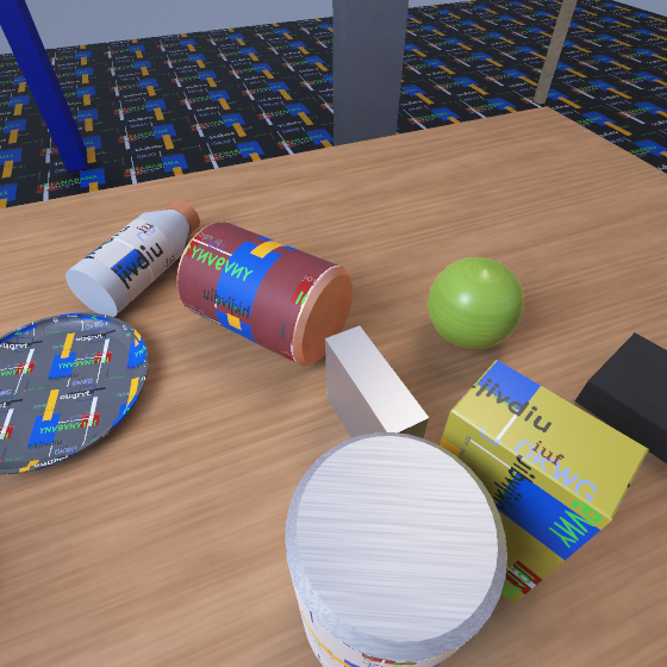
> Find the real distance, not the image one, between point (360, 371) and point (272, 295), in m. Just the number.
0.079
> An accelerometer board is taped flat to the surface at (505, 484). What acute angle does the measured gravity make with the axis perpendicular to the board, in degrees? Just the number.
90
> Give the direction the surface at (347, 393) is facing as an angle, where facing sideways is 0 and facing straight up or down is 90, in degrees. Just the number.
0
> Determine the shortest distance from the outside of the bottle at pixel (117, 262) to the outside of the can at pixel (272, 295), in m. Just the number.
0.049
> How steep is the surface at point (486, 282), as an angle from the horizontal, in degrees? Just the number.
22
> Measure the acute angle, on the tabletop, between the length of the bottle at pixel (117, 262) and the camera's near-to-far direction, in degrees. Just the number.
25
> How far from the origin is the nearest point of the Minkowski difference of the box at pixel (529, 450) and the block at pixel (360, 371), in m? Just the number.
0.018
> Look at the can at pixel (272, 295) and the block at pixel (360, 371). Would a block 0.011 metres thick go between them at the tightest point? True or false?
true
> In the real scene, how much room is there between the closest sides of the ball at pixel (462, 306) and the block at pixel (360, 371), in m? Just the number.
0.065
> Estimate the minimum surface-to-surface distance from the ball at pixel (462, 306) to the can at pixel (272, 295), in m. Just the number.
0.056
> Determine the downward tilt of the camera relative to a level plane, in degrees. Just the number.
47
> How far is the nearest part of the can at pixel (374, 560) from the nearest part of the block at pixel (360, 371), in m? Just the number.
0.024
